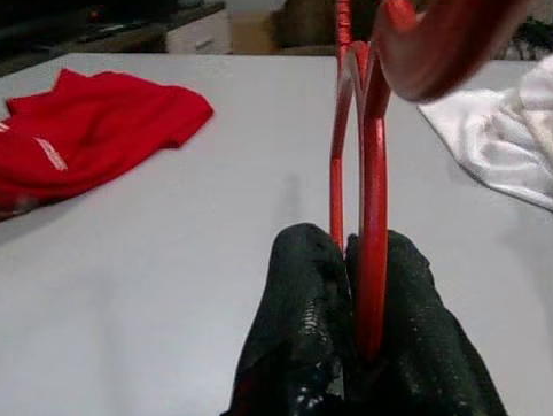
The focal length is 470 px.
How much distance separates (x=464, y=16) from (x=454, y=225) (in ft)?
0.960

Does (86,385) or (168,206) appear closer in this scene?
(86,385)

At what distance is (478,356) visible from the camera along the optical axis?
64 mm

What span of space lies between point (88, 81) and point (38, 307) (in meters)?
0.339

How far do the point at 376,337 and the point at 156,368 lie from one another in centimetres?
20.9

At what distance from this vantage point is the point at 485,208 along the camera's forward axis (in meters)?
0.346

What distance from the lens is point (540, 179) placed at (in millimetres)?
352

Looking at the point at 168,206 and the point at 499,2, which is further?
the point at 168,206

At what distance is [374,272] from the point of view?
67 mm

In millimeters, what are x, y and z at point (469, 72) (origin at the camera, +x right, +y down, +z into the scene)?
(27, -19, 63)

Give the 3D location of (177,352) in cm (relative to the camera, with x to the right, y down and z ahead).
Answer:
(-5.3, 7.7, 25.6)

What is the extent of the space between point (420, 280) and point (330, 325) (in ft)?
0.062

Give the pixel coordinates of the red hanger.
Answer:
(370, 208)

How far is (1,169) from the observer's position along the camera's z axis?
14.30 inches

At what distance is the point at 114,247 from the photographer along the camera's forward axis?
34.6 cm

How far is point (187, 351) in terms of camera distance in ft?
0.839

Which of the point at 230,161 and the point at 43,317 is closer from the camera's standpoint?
the point at 43,317

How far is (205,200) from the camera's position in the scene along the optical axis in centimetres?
39.1
